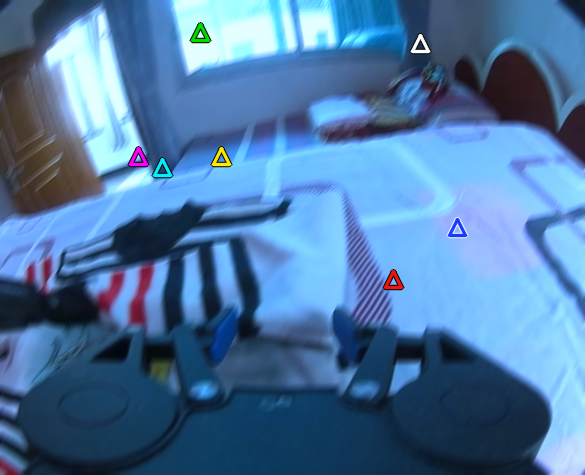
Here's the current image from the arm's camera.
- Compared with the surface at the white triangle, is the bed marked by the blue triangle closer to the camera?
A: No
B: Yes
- B
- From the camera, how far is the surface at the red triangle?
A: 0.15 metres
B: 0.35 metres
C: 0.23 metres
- C
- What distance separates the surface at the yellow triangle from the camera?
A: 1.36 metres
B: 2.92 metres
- A
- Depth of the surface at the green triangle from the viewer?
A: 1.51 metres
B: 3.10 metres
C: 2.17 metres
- A
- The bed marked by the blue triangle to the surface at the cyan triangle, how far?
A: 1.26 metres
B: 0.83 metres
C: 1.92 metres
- C
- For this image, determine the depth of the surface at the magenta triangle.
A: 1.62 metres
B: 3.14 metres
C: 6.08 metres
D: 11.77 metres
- B
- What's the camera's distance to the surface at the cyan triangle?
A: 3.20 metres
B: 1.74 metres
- B
